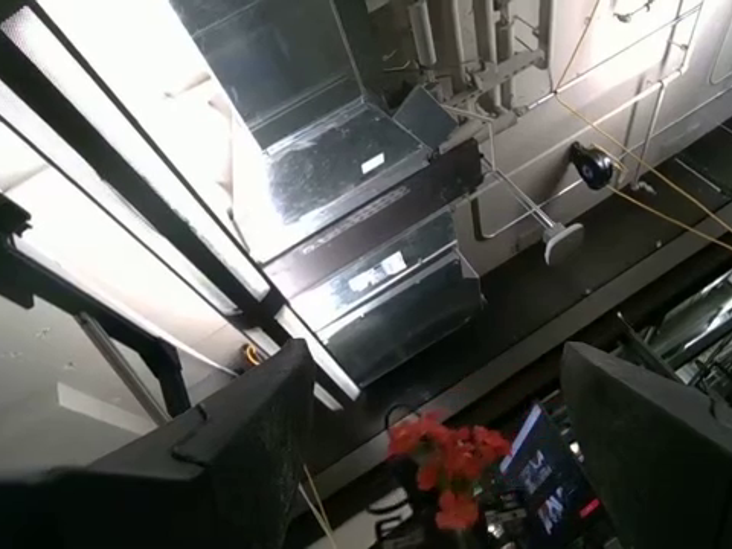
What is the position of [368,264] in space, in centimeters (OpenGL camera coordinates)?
(1.7, 5.1, -253.3)

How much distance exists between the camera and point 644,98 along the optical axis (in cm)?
306.3

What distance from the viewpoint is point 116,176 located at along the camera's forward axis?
1.243 m

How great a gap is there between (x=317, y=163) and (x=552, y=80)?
156.4 cm

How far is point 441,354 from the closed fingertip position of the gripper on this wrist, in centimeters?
345.8

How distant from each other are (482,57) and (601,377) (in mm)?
2354

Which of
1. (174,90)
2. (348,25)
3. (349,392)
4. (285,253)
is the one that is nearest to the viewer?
(348,25)

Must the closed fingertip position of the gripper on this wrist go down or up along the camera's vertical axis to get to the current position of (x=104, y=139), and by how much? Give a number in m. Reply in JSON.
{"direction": "up", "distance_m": 0.328}

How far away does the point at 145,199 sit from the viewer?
1.332 m

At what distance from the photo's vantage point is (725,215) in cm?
333.2

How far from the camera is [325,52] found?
4.782 feet

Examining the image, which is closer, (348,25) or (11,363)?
(348,25)

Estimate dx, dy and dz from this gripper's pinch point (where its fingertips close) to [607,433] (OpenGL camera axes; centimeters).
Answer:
(2.4, -0.9, 2.4)

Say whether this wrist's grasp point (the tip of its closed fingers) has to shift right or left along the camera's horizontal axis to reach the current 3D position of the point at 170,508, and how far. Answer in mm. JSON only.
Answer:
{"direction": "left", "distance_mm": 38}

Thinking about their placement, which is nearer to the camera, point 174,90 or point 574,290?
point 174,90

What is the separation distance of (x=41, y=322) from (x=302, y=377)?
2593 mm

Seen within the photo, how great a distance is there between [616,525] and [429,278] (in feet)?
9.134

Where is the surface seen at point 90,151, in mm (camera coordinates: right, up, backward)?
(-627, 281, -1169)

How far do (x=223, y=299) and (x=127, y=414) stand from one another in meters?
1.687

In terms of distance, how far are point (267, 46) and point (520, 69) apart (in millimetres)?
1428

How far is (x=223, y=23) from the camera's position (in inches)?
48.75

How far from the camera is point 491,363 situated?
337.7 centimetres

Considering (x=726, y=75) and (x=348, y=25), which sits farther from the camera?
(x=726, y=75)

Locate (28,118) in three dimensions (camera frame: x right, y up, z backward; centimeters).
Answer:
(-69.5, 32.3, -106.2)

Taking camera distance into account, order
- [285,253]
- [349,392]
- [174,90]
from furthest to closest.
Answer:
[349,392], [285,253], [174,90]

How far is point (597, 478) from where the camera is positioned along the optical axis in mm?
88

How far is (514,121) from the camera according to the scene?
2685 millimetres
